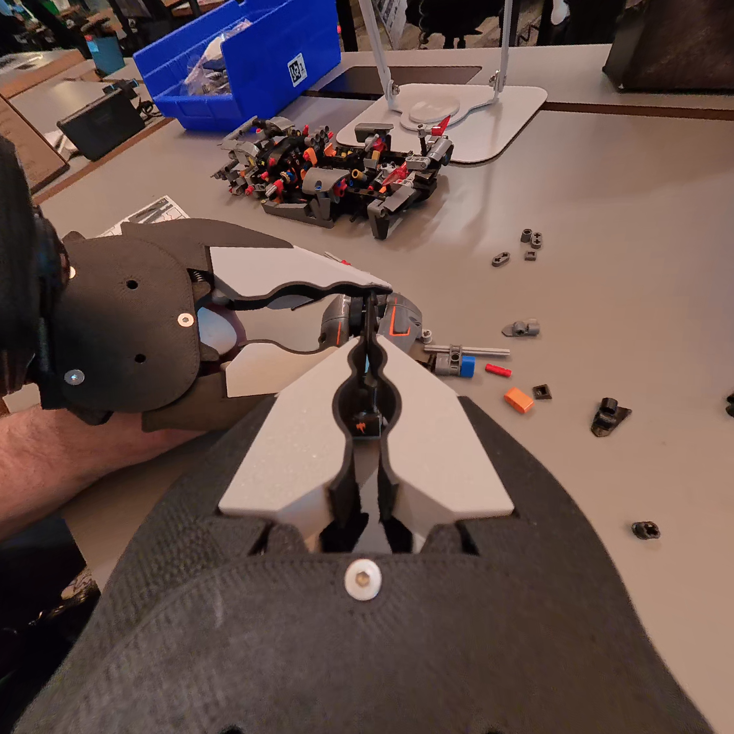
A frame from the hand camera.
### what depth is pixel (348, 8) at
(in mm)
Around 1737 mm.

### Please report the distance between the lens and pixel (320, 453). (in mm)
Around 76 mm.

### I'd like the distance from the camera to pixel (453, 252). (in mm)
Around 265 mm.

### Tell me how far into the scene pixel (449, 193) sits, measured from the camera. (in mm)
Around 308 mm.

